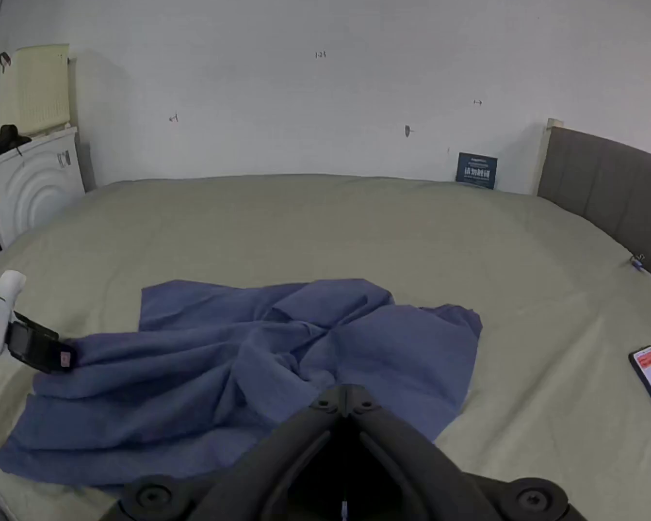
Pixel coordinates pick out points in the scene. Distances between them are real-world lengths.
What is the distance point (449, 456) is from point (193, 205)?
771 millimetres

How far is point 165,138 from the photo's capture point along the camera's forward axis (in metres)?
1.030

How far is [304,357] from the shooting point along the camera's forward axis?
236 millimetres

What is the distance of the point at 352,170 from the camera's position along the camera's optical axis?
1042 millimetres

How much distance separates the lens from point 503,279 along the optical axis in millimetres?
384

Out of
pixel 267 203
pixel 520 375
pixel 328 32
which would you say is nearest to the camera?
pixel 520 375

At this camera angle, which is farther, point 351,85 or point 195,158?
point 195,158

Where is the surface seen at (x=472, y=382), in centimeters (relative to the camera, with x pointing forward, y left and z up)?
(24.0, -15.1, -12.7)

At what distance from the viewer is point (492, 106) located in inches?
32.74

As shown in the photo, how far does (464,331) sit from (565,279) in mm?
306

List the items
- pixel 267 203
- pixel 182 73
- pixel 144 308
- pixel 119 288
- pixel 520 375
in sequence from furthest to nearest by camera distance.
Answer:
1. pixel 182 73
2. pixel 267 203
3. pixel 119 288
4. pixel 144 308
5. pixel 520 375

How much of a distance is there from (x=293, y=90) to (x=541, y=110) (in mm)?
1008

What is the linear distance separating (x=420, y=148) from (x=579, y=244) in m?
0.682

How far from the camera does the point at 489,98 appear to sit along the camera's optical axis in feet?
2.676

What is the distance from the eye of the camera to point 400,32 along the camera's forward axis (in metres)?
0.748

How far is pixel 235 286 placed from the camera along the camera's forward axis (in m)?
0.382

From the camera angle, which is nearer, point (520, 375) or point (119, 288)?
point (520, 375)

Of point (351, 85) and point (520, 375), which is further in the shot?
point (351, 85)

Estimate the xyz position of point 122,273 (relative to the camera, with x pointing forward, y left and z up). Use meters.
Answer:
(0.408, 0.363, -0.021)

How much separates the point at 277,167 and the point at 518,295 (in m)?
0.968

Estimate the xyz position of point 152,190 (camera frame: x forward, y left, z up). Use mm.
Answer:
(900, 659, 263)

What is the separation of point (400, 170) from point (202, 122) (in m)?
0.840

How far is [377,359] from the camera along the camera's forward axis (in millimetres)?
234
